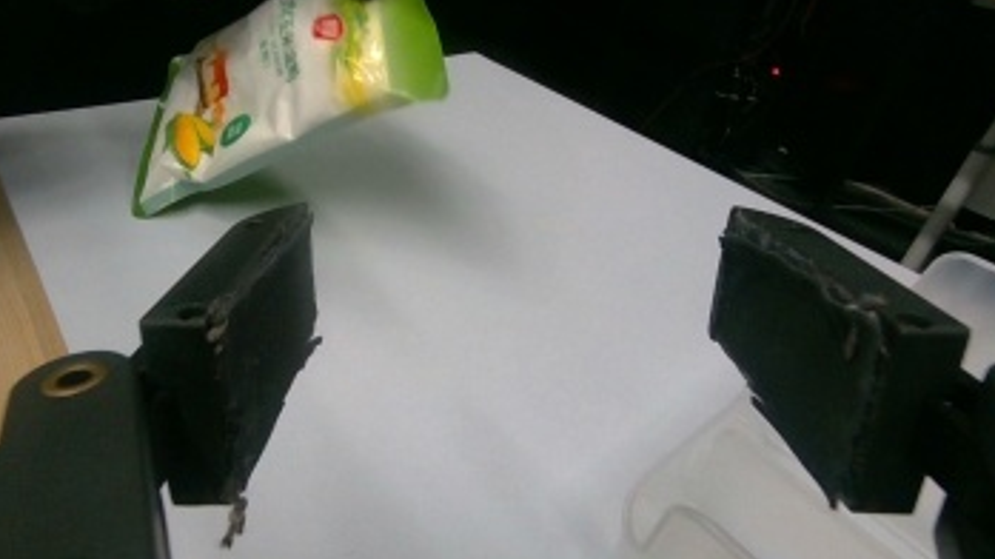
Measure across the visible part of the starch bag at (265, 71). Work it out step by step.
True size: about 20.7 cm
Opposite edges: (153, 117), (426, 6)
Apparent size = sqrt((426 - 153)^2 + (117 - 6)^2) = 295 px
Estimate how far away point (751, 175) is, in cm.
205.2
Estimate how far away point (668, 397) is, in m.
0.32
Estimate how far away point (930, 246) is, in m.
1.53
